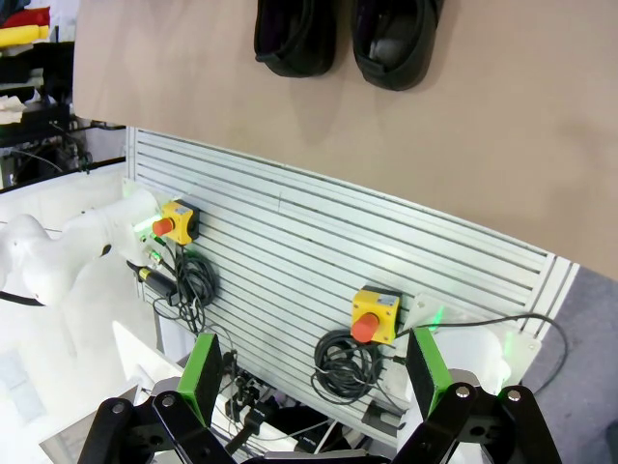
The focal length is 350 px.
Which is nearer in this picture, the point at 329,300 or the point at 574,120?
the point at 574,120

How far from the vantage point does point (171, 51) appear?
501 millimetres

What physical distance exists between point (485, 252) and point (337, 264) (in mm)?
266

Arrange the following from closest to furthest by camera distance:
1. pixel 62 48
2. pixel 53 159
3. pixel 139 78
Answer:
pixel 139 78 → pixel 62 48 → pixel 53 159

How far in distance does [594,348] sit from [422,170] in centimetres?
133.1

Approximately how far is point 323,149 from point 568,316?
1249mm

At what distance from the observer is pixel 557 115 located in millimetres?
280

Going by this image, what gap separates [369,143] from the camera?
0.40 m

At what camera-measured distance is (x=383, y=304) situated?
56.3 cm

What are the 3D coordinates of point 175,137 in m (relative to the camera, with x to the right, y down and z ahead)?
(-0.312, -0.239, 0.761)

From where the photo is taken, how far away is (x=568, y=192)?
11.79 inches

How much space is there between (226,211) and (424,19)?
57.7 cm

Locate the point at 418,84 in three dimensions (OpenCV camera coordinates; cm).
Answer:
(12.0, -16.9, 34.4)

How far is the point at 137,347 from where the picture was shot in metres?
1.01

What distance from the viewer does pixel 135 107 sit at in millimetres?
590

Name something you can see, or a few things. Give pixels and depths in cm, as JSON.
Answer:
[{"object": "slotted panel", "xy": [291, 233], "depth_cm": 67.5}]

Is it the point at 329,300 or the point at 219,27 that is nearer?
the point at 219,27

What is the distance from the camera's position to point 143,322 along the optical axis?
195.1 cm
